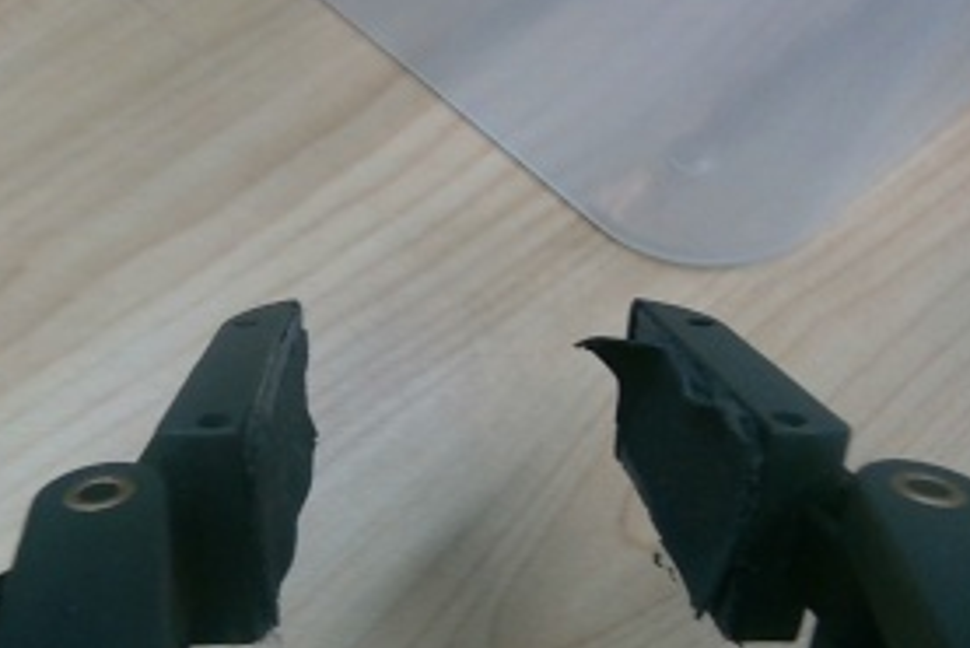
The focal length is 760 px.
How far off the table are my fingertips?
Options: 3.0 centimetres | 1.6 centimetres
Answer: 3.0 centimetres
